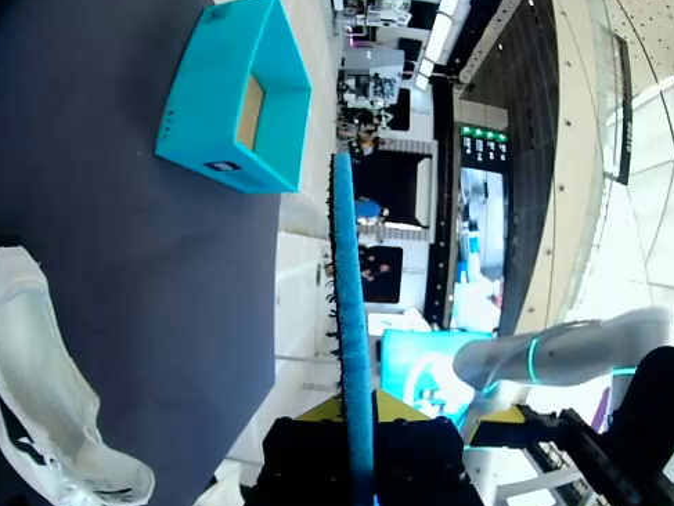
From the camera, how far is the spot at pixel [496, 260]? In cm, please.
639.9 cm
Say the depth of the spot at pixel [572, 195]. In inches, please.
164.4 in
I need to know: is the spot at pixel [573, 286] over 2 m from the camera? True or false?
True
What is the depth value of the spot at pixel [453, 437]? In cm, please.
7.1 cm
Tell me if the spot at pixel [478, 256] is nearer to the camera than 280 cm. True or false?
False
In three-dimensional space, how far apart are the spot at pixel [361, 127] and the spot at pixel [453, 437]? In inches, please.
296.5 in
